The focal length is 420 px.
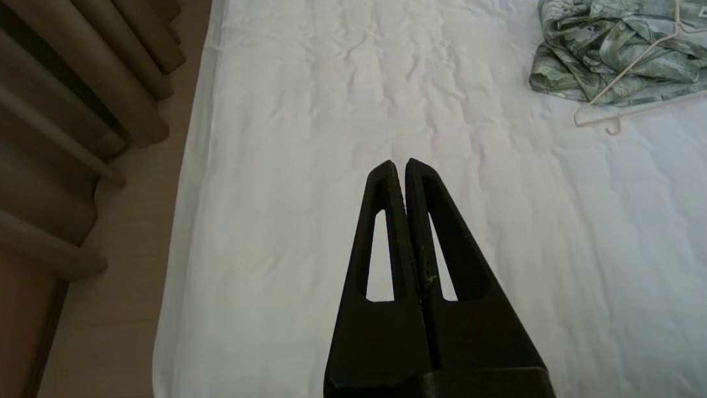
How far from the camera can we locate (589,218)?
1.866 ft

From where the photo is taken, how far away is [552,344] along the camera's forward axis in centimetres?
50.8

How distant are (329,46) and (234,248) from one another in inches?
16.55

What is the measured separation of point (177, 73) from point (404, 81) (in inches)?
51.92

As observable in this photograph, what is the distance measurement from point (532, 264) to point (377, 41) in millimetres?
489

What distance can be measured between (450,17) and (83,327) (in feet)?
4.437

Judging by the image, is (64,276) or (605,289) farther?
(64,276)

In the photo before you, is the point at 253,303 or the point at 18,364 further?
the point at 18,364

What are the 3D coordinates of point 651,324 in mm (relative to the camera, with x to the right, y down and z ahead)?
(363, 153, 499)

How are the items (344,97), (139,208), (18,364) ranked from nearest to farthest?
(344,97), (18,364), (139,208)

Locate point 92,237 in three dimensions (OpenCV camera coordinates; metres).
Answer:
(-0.893, 0.131, 1.446)

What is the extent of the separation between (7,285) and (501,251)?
4.470 ft

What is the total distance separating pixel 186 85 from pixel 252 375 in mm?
1444

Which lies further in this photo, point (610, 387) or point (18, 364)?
point (18, 364)

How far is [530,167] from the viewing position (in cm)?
61.7

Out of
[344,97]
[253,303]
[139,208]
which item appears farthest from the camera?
[139,208]

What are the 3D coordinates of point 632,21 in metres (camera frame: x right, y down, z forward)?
(0.436, -0.278, 0.638)

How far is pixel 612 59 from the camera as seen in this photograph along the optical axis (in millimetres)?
635

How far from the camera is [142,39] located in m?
1.523

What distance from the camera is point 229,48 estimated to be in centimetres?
83.1

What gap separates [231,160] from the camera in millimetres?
702

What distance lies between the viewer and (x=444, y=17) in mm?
792

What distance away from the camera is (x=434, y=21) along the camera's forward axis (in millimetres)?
789
